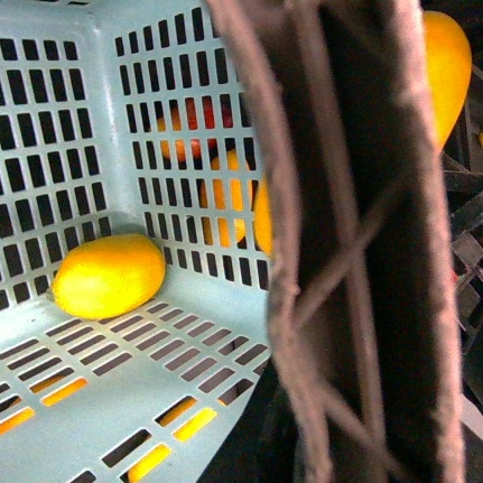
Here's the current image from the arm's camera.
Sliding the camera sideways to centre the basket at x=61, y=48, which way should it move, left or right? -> left
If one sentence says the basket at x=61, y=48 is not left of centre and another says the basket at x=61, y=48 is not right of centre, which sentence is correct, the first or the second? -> the second
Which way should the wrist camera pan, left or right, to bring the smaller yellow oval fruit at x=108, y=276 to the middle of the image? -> left
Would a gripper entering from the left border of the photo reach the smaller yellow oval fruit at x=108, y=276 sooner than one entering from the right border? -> yes
